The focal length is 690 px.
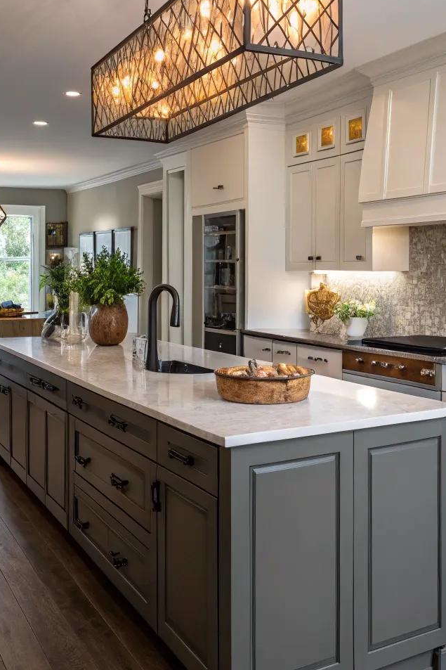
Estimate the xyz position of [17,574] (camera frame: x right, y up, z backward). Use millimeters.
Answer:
(-921, -1061, -3244)

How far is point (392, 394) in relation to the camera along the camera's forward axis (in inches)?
104

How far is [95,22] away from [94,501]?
100 inches

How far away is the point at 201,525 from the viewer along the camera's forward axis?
2159 mm

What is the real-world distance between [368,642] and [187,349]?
216 cm

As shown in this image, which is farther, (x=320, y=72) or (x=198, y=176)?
(x=198, y=176)

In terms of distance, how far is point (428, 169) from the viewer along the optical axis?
4051 millimetres

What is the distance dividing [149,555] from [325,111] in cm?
379

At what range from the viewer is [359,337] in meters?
4.99

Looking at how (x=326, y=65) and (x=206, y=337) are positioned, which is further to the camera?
(x=206, y=337)

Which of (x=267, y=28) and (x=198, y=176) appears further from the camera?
(x=198, y=176)

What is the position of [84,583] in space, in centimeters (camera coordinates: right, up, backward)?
(-60, -107, -315)

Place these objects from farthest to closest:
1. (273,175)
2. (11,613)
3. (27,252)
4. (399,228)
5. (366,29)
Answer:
(27,252) > (273,175) > (399,228) > (366,29) > (11,613)

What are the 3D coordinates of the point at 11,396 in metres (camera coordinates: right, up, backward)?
(-1.32, -0.38, -4.40)

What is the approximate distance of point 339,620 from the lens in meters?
2.21

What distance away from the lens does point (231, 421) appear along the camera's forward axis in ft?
7.03

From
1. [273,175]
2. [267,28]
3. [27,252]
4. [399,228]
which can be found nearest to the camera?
[267,28]

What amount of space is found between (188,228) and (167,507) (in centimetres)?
446

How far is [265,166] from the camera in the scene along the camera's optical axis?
565 cm

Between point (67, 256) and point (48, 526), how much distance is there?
8470 millimetres

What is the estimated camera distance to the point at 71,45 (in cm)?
410

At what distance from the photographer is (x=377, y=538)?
2.27m

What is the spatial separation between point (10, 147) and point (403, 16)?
5308 millimetres
